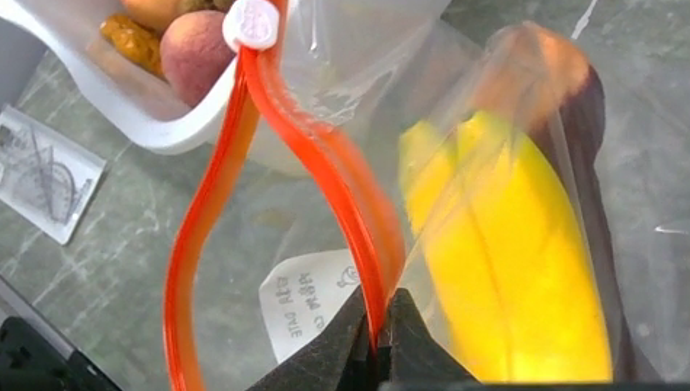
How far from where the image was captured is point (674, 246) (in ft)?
1.066

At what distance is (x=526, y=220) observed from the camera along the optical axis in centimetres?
23.0

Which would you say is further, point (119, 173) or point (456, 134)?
point (119, 173)

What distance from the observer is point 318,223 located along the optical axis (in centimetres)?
44.9

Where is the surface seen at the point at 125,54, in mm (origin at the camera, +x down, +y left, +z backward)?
(-110, 170, -516)

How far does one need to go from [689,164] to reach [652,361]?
11.2cm

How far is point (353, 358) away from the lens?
0.098 meters

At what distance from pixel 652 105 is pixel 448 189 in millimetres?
195

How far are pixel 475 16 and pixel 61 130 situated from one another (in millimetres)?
407

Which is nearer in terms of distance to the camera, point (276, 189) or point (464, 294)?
point (464, 294)

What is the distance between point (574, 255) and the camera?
23.1 cm

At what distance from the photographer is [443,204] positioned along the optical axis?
23.2 centimetres

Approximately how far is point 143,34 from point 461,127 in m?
0.377

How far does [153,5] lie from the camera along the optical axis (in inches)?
20.41

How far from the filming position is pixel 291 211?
462mm

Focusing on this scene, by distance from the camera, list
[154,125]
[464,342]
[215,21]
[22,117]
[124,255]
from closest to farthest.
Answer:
[464,342] → [154,125] → [215,21] → [124,255] → [22,117]

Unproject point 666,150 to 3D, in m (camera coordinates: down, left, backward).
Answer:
(-0.026, -0.183, -0.344)

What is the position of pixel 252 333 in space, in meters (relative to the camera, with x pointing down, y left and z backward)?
(0.098, 0.065, -0.449)

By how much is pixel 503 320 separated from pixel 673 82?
21.5cm

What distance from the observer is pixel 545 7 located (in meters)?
0.411

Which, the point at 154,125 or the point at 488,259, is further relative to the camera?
the point at 154,125

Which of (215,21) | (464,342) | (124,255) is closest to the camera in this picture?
(464,342)

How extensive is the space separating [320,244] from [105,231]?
21.4 cm
